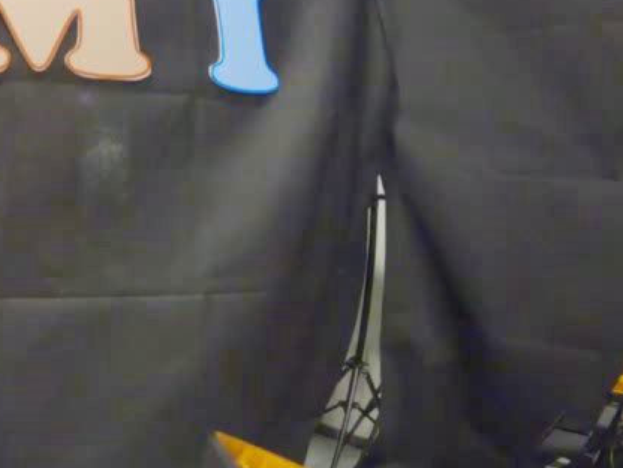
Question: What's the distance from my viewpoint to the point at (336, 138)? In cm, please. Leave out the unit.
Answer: 105.0

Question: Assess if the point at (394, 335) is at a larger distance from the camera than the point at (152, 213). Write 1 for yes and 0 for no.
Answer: 1

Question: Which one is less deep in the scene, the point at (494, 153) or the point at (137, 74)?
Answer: point at (137, 74)

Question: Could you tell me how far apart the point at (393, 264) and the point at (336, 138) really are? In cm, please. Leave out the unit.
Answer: 39.4

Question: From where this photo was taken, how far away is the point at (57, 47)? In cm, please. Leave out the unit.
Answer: 66.9

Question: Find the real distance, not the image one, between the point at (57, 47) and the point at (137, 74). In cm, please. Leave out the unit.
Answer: 14.5

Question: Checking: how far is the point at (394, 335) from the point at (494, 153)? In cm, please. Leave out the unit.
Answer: 55.7

